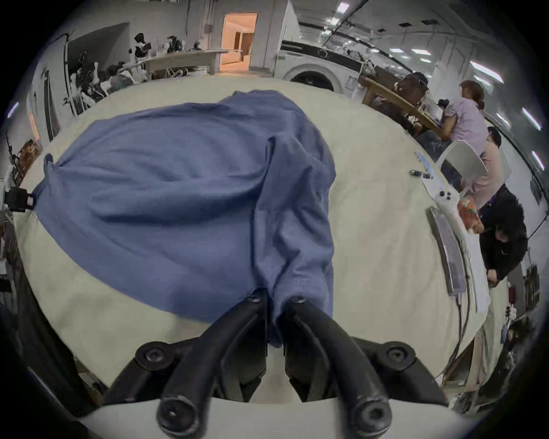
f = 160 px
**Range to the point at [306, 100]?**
Roughly 400 millimeters from the viewpoint.

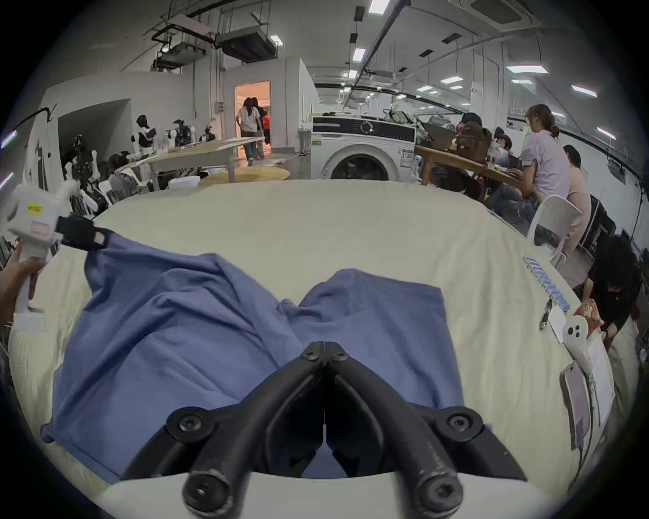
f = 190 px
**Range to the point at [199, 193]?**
Roughly 641 millimeters from the viewpoint.

